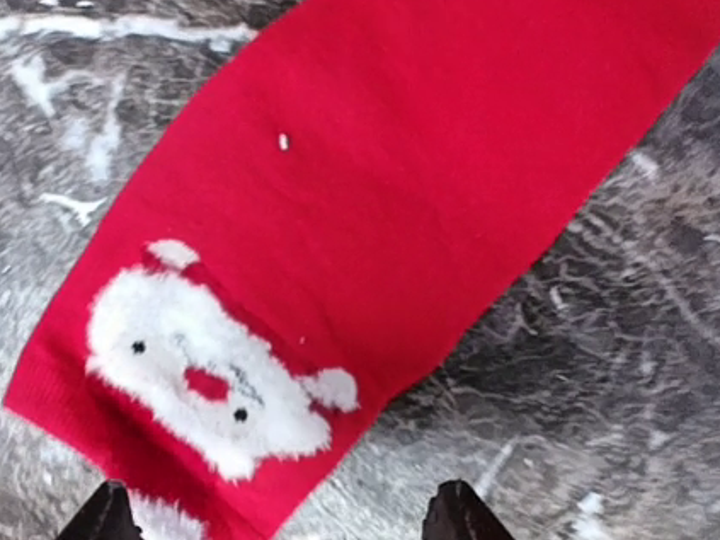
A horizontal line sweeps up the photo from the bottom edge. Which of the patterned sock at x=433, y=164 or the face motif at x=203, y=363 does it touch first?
the face motif

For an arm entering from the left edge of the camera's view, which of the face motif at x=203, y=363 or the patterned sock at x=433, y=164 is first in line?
the face motif

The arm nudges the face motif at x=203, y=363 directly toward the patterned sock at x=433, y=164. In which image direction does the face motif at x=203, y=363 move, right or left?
right

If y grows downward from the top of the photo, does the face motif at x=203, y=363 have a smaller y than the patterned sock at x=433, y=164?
no

